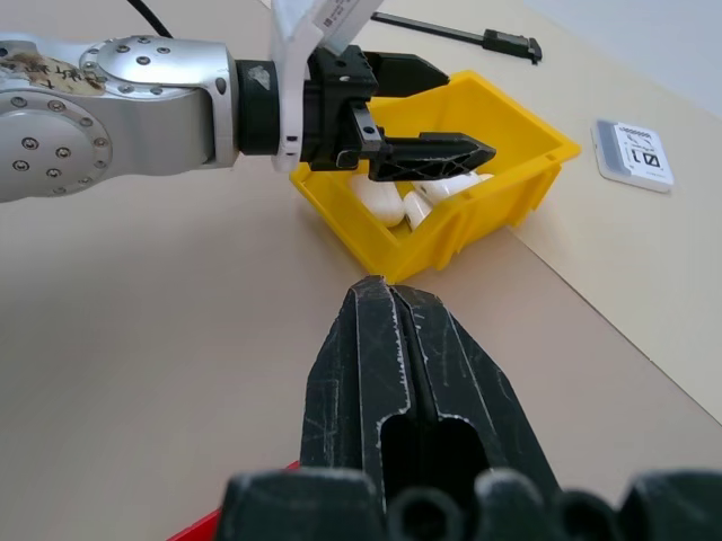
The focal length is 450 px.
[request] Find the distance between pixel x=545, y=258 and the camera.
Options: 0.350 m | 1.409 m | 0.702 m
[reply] 0.350 m
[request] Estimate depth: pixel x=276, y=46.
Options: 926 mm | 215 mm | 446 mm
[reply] 215 mm
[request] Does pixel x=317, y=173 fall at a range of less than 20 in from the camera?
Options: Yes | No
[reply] Yes
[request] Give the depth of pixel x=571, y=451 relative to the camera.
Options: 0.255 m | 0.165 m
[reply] 0.255 m
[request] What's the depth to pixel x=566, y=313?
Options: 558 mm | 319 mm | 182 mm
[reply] 319 mm
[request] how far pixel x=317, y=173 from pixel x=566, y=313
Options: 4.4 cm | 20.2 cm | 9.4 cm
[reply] 20.2 cm
